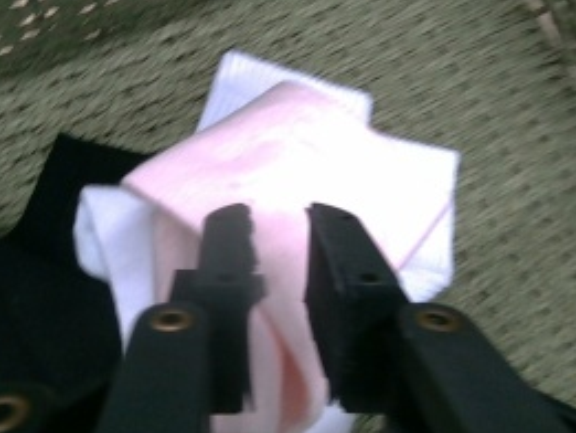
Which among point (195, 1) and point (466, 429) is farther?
point (195, 1)

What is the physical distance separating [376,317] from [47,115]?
16.9 cm

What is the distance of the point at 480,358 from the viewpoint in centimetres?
6.6

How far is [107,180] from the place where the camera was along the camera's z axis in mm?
183

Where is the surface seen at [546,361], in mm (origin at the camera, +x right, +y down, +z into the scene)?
(116, 66, 232)

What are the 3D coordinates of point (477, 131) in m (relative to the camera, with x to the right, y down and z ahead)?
(0.093, -0.042, 0.250)

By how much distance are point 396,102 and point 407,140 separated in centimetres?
2.0

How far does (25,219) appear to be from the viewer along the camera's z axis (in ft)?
0.562

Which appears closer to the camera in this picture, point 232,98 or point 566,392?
point 232,98

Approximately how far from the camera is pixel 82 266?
17.1 centimetres

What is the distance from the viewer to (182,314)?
71mm

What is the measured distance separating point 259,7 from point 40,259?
15.5 centimetres

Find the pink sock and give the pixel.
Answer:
[294,184]

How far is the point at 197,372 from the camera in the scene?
0.060m

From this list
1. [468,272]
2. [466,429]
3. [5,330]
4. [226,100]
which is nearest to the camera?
[466,429]

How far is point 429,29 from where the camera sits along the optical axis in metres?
0.256

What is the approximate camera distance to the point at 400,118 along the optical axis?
24.0cm

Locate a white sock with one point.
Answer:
[429, 184]

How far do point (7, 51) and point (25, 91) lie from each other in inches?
0.68
